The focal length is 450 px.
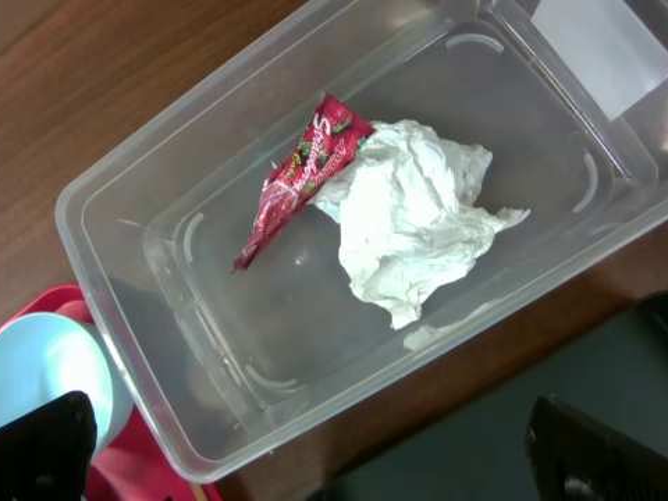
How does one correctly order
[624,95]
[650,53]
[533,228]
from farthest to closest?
[533,228], [624,95], [650,53]

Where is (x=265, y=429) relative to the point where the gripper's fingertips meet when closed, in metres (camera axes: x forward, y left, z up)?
(0.213, 0.042, -0.088)

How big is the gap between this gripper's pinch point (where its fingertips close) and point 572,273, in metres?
0.16

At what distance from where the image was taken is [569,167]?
30.4 cm

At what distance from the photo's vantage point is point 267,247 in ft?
1.09

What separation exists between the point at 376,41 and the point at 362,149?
90 millimetres

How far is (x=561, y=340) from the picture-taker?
299 millimetres

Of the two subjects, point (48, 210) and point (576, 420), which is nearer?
point (576, 420)

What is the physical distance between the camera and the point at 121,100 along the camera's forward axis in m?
0.37

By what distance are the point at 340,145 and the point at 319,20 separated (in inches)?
2.97

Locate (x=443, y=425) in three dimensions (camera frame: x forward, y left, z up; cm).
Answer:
(30.4, -7.2, -11.6)

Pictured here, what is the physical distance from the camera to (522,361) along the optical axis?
30.2cm

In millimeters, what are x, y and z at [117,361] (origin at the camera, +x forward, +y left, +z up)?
(236, 116, -59)

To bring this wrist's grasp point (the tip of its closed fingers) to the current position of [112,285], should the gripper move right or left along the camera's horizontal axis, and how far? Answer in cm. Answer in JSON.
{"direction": "left", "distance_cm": 12.4}

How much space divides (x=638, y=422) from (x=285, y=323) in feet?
0.76

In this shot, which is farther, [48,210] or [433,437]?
[48,210]

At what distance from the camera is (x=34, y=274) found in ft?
1.22

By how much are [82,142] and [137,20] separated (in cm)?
11.6

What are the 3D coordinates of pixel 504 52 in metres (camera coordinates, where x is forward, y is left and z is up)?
(0.320, -0.119, 0.139)

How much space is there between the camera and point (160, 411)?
236 mm

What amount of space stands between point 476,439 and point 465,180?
16.9 centimetres

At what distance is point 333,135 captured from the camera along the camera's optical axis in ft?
0.97

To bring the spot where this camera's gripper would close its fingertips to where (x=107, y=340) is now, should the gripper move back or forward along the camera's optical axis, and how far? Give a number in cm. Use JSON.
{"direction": "forward", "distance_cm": 14.2}

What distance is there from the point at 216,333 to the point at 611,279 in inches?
10.72

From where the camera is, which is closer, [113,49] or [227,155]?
[227,155]

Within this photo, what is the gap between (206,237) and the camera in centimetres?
34.3

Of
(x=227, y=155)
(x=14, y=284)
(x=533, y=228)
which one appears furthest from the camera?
(x=14, y=284)
